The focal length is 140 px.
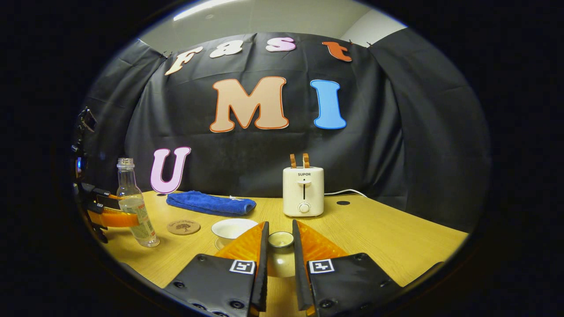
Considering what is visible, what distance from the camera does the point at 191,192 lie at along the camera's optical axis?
533 millimetres

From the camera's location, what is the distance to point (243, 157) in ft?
2.269

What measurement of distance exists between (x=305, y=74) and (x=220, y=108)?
20.66 inches

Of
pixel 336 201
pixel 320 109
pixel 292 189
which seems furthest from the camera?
pixel 320 109

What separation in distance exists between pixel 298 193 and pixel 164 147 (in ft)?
2.810

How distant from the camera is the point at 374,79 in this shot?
2.030ft

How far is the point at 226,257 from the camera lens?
6.5cm

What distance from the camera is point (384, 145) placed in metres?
0.654

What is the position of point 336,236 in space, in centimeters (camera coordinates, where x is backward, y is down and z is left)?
(-28.2, 20.6, -13.4)

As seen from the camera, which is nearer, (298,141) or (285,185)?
(285,185)

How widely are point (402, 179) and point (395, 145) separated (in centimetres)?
24.1

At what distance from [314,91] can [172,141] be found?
35.41 inches

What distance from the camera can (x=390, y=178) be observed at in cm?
66.8

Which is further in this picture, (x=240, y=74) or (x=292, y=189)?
(x=240, y=74)

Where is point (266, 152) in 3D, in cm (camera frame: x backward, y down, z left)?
(-69.1, -5.1, 7.5)

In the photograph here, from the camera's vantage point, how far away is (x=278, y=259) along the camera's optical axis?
8.7 cm

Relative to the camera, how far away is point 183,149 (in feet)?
2.207

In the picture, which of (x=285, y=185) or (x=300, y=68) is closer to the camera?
(x=285, y=185)

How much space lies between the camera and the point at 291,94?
0.664 meters

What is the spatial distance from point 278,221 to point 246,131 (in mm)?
490

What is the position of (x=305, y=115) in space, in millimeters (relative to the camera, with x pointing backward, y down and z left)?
(-685, -275, -125)

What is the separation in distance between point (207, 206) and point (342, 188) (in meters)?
0.661

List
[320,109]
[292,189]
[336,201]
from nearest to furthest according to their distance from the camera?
1. [292,189]
2. [336,201]
3. [320,109]
